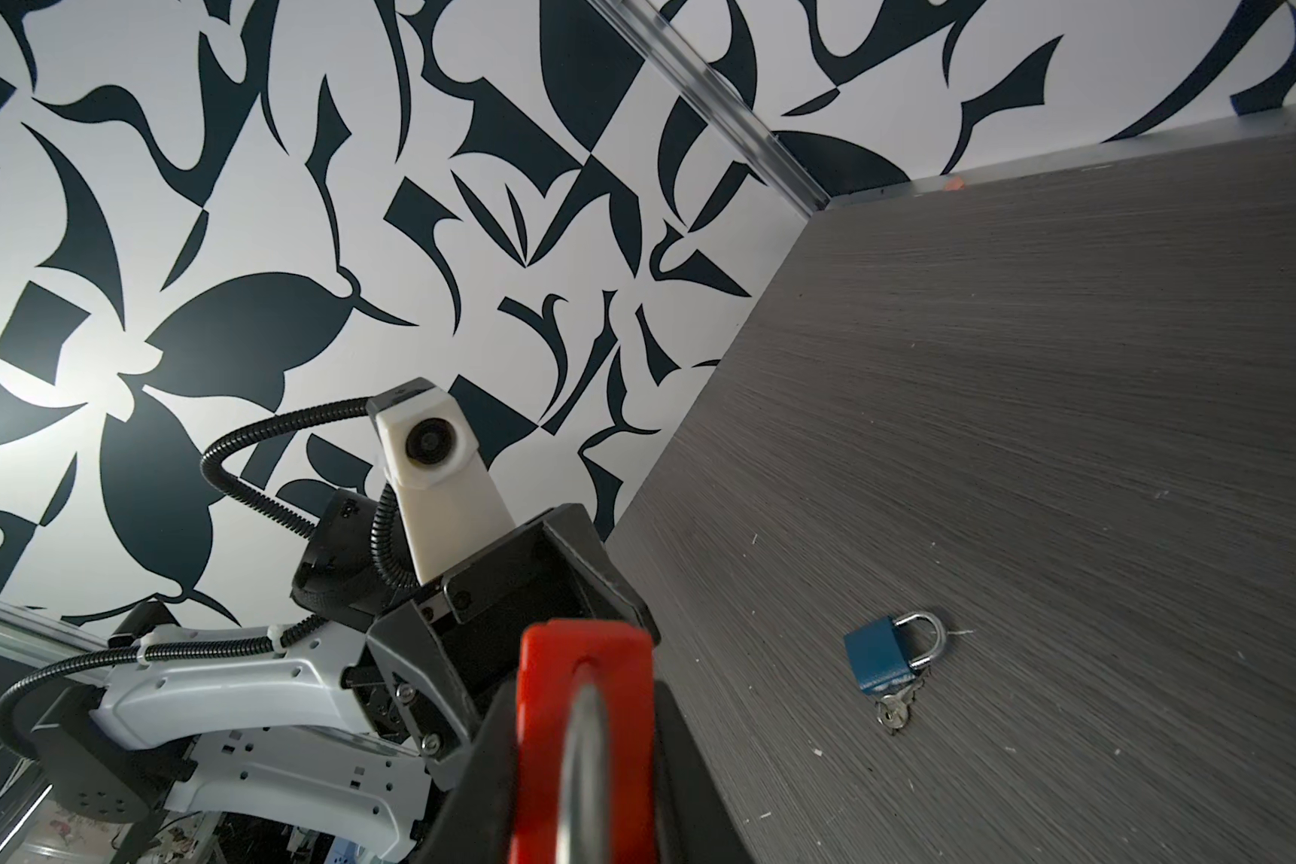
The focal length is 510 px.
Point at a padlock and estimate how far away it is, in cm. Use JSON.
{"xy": [883, 670], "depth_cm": 32.2}
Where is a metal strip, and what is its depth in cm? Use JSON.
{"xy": [798, 184], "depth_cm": 71.2}
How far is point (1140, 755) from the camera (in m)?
0.228
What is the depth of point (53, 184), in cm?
55.2
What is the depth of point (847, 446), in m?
0.452
